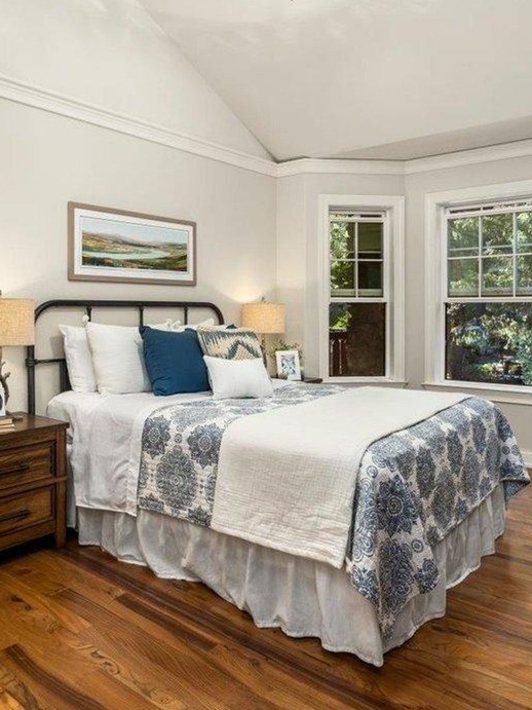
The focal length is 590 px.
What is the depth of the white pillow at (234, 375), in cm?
333.6
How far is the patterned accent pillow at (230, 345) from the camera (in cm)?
363.3
